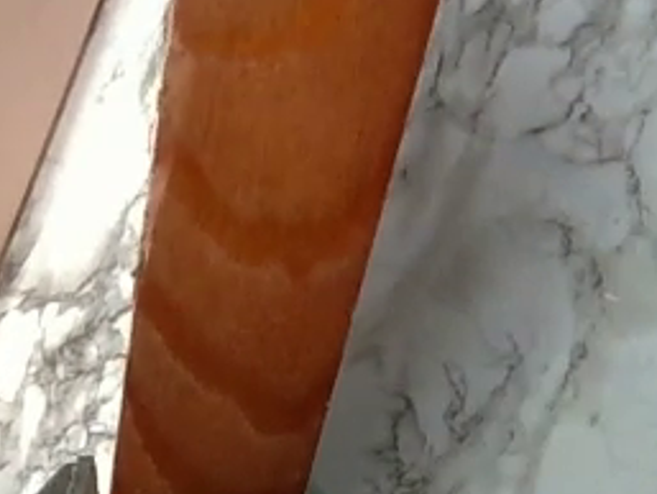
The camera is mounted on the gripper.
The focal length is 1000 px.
Let me know the depth of the surface at (x=479, y=426). Give it in centimetres.
Answer: 44.3 cm
Estimate the camera's range to the surface at (x=653, y=426). Give it in centimetres.
Answer: 40.8 cm
Could you work out the distance between the surface at (x=545, y=400) and the surface at (x=216, y=180) (centimetres)?
Answer: 37.2 cm
For this image, determine the depth of the surface at (x=216, y=180). Give it in centimetres.
Answer: 8.0 cm
The surface at (x=277, y=126): more than 5 cm from the lens or not?
Answer: yes
